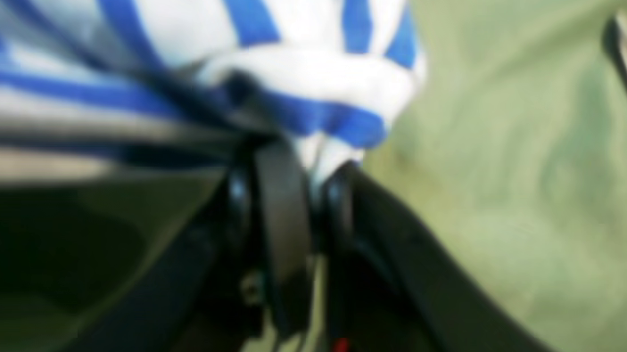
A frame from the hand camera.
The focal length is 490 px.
Which one is less deep in the scene, the spot at (x=510, y=299) or the spot at (x=78, y=287)? Format: JSON
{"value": "spot at (x=78, y=287)"}

Which one is less deep in the scene, the spot at (x=121, y=323) or the spot at (x=544, y=282)? Format: JSON
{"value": "spot at (x=121, y=323)"}

Which one is less deep in the scene, the spot at (x=563, y=175) or the spot at (x=84, y=202)? Format: JSON
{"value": "spot at (x=84, y=202)"}

distance camera the spot at (x=441, y=13)
I need it in inches. Format: JSON
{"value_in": 7}

distance the spot at (x=563, y=175) and the spot at (x=441, y=13)
I need it in inches. Format: JSON
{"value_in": 3}

